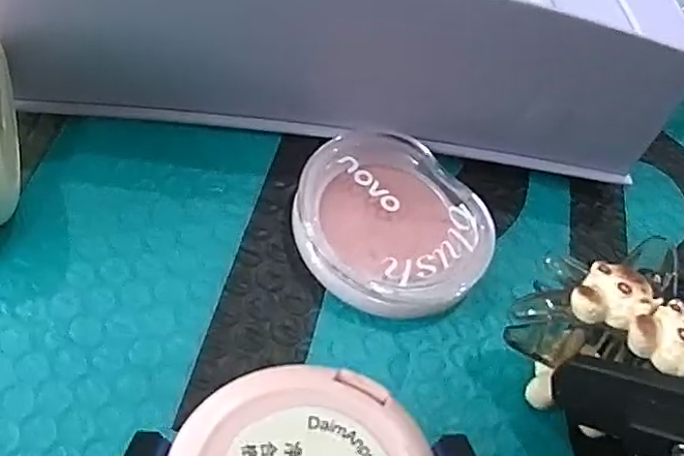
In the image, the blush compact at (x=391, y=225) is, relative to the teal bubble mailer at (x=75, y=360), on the right.
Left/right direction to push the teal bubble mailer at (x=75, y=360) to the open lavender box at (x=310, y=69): right.
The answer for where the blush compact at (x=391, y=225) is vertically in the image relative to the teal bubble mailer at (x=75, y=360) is up.
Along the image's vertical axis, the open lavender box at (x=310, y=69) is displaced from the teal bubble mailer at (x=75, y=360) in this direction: up.
